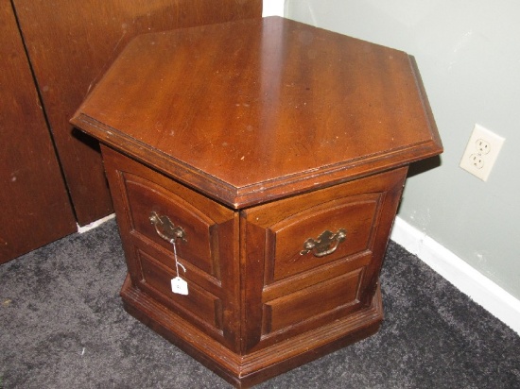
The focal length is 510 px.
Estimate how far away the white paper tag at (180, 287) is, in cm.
99.6
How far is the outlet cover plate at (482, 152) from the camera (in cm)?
107.4
